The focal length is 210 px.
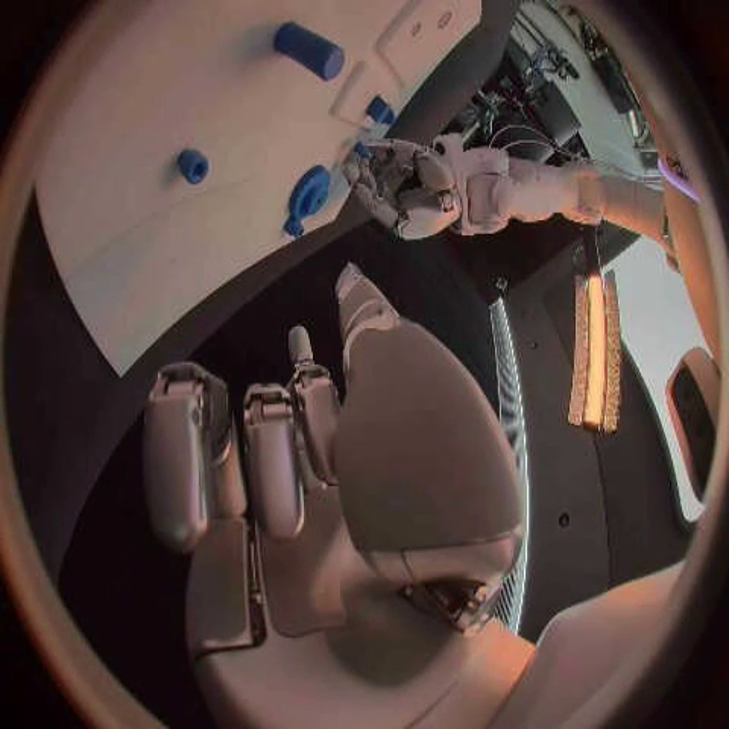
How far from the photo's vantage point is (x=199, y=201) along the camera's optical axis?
0.310 feet

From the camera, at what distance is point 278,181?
15.7 centimetres

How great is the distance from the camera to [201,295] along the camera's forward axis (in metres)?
0.17

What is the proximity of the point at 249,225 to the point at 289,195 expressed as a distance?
5.5 centimetres

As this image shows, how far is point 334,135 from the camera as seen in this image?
16.6 centimetres

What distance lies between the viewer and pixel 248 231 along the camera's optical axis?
17.5 cm

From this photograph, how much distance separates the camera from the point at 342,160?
0.22 metres

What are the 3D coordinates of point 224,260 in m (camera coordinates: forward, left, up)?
(0.170, 0.136, 0.085)

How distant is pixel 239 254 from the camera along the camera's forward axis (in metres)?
0.19

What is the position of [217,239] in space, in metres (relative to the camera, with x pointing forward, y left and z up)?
(0.141, 0.124, 0.088)

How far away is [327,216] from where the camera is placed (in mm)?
341

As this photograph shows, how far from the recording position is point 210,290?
0.588 ft

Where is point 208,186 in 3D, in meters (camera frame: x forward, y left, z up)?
(0.093, 0.099, 0.094)
